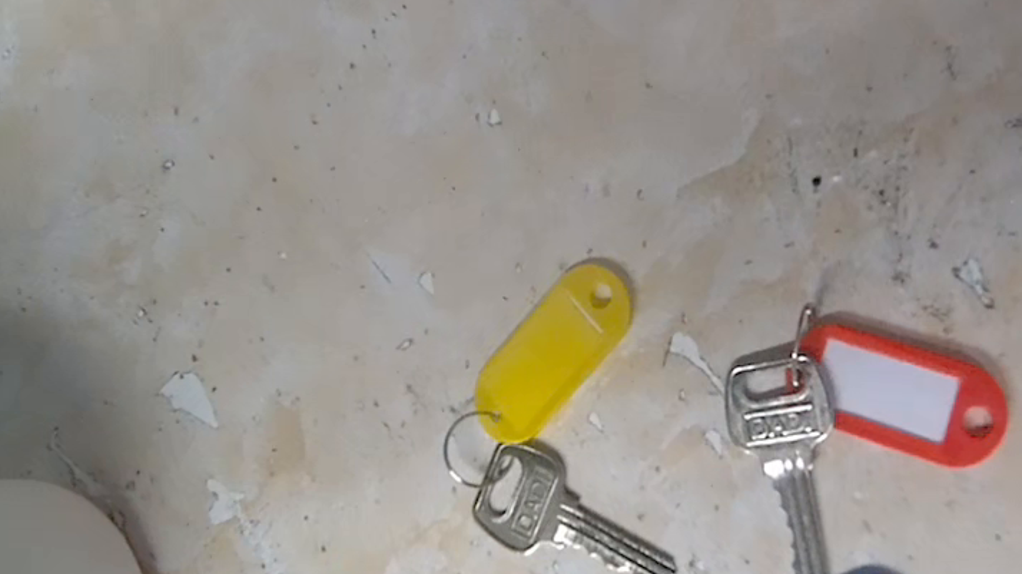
Question: In a photo editor, should I drag the yellow-tagged key at (580, 321) right or left to bring it horizontally closer to the red tag at (913, 398)?
Answer: Right

Question: If the picture were rotated 270 degrees clockwise, would the red tag at (913, 398) appear above or below the yellow-tagged key at (580, 321)?
Answer: Above

